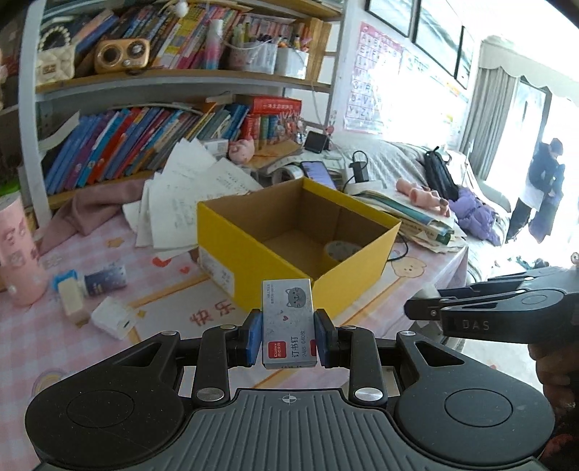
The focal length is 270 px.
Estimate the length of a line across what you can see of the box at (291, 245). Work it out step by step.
Real size ≈ 30.3 cm
Edges: (198, 239), (389, 253)
Size in the image = √((389 − 198)² + (253 − 239)²) = 192 px
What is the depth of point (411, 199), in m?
0.69
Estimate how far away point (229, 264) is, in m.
0.36
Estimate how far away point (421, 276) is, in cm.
50.6
